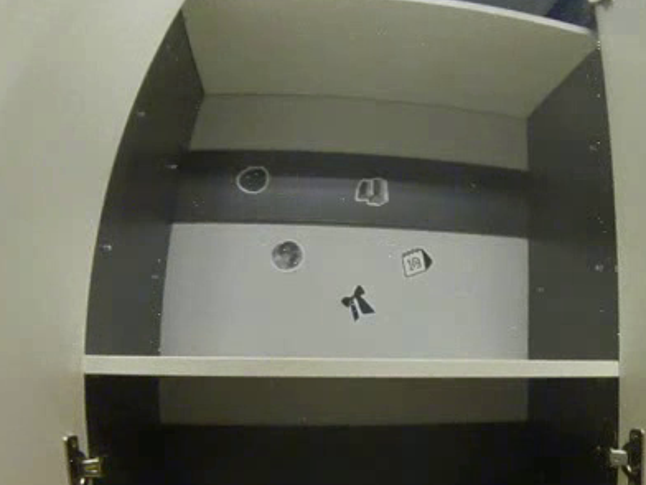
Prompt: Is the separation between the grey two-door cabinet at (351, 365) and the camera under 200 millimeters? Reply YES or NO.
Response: NO

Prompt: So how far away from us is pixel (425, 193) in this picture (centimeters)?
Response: 68.8 centimeters

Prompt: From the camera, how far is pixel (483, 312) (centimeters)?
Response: 64.9 centimeters

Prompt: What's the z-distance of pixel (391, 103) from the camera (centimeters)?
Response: 72.3 centimeters

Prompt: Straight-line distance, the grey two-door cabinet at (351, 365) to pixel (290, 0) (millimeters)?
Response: 432 millimeters

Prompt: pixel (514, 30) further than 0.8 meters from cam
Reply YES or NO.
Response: NO

